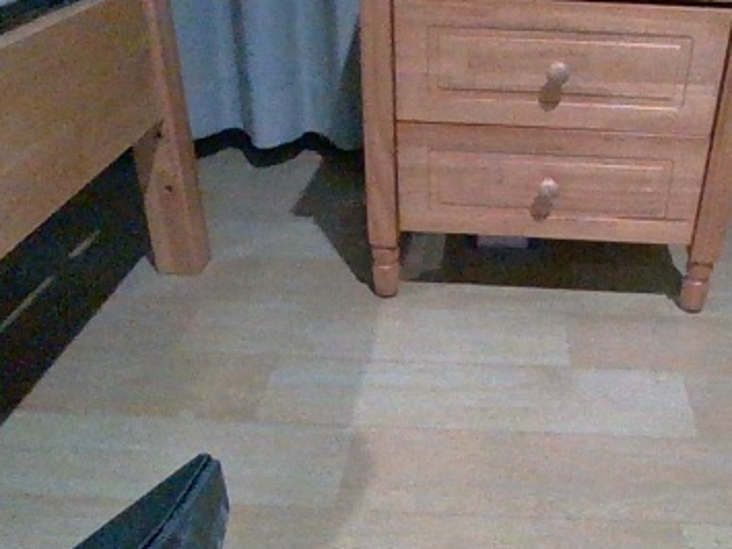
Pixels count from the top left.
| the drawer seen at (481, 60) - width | 5 in |
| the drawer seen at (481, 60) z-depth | 35 in |
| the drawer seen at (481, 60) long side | 14 in |
